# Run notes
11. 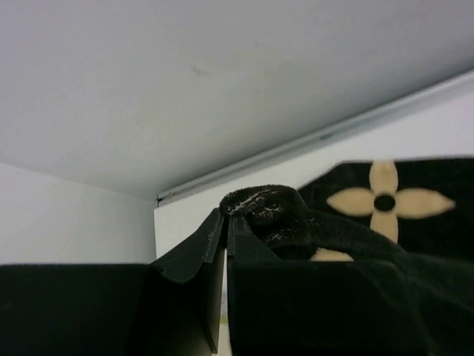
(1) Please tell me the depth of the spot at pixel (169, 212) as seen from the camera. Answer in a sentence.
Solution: The camera sees the spot at pixel (169, 212) at a depth of 0.612 m.
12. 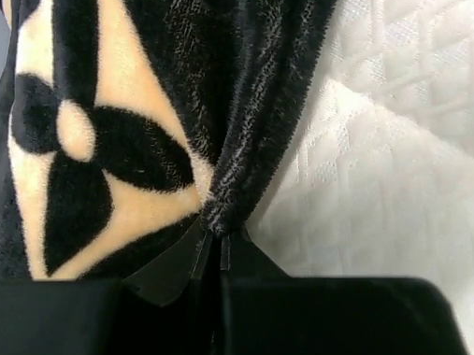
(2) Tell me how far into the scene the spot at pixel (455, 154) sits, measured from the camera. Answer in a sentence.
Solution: The distance between the lens and the spot at pixel (455, 154) is 0.101 m.
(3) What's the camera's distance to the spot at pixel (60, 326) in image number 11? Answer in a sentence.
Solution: The camera is separated from the spot at pixel (60, 326) in image number 11 by 0.030 m.
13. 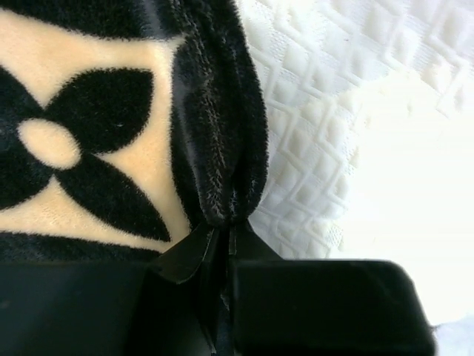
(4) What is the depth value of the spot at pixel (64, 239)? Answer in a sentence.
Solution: As far as I can tell, the spot at pixel (64, 239) is 0.151 m from the camera.
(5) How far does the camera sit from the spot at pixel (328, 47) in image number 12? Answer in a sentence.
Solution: From where the picture was taken, the spot at pixel (328, 47) in image number 12 is about 0.120 m away.
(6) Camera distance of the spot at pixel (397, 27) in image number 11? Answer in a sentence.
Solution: The distance between the lens and the spot at pixel (397, 27) in image number 11 is 0.315 m.
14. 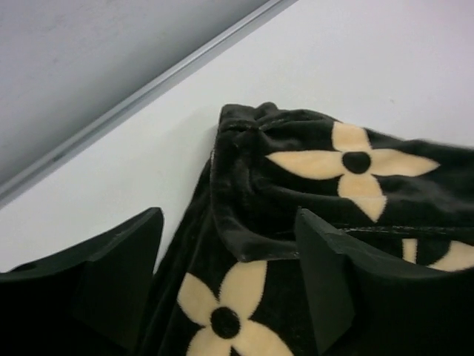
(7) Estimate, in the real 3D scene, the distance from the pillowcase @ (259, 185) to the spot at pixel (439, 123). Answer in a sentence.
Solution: The segment joining the pillowcase @ (259, 185) and the spot at pixel (439, 123) has a length of 0.264 m.
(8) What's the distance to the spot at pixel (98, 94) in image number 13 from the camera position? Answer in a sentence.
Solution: The spot at pixel (98, 94) in image number 13 has a depth from the camera of 0.131 m.
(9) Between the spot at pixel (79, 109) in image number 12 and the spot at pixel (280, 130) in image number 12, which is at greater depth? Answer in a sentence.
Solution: When the spot at pixel (79, 109) in image number 12 and the spot at pixel (280, 130) in image number 12 are compared by camera distance, the farther is the spot at pixel (79, 109) in image number 12.
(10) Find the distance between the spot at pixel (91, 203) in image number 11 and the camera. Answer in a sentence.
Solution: From where the picture was taken, the spot at pixel (91, 203) in image number 11 is about 0.567 m away.
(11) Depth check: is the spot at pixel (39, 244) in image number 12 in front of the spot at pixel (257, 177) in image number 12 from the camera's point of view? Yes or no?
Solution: No.
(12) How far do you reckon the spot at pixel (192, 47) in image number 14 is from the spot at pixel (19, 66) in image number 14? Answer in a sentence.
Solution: As the crow flies, the spot at pixel (192, 47) in image number 14 to the spot at pixel (19, 66) in image number 14 is 0.227 m.
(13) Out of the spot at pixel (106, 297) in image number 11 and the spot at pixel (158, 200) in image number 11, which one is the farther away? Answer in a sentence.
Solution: Between the spot at pixel (106, 297) in image number 11 and the spot at pixel (158, 200) in image number 11, the greater distance from the camera belongs to the spot at pixel (158, 200) in image number 11.
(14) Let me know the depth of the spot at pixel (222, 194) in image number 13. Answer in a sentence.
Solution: The distance from the camera to the spot at pixel (222, 194) in image number 13 is 0.127 m.
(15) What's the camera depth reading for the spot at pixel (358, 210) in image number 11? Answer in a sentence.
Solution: The spot at pixel (358, 210) in image number 11 appears at a camera distance of 0.380 m.
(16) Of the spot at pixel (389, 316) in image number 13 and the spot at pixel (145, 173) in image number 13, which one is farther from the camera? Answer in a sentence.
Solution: In terms of distance to the camera, between the spot at pixel (145, 173) in image number 13 and the spot at pixel (389, 316) in image number 13 the larger belongs to the spot at pixel (145, 173) in image number 13.
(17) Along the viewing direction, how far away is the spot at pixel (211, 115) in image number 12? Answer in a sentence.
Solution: The depth at the spot at pixel (211, 115) in image number 12 is 0.137 m.
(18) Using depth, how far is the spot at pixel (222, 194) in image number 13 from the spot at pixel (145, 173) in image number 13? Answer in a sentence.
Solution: The vector from the spot at pixel (222, 194) in image number 13 to the spot at pixel (145, 173) in image number 13 has a length of 0.040 m.
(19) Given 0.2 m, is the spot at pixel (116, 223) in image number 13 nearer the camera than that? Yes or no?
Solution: Yes.
